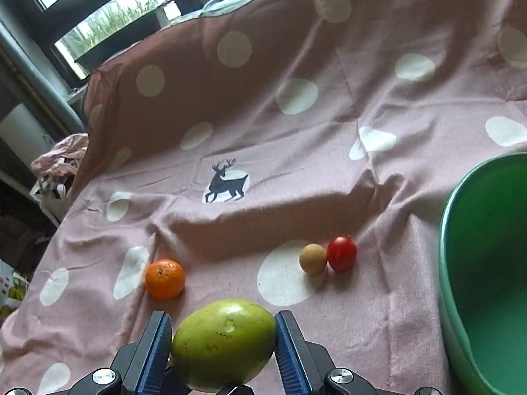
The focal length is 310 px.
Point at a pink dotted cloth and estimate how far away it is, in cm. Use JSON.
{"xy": [324, 138], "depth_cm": 36.9}
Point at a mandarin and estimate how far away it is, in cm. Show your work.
Pixel: (165, 279)
Opposite edges: (144, 279), (185, 279)
Apparent span = 185 - 144 = 41 px
Physical span ~ 4.3 cm
Depth = focal length * physical span / apparent span = 310 * 4.3 / 41 = 32.5 cm
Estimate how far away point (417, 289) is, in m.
0.18
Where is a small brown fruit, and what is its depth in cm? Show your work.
Pixel: (312, 258)
Opposite edges: (310, 244), (314, 275)
Apparent span = sqrt((314 - 310)**2 + (275 - 244)**2) = 31 px
Physical span ~ 2.8 cm
Depth = focal length * physical span / apparent span = 310 * 2.8 / 31 = 28.0 cm
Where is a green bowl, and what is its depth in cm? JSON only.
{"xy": [469, 347], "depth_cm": 10.5}
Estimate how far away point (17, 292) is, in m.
0.89
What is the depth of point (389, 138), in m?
0.30
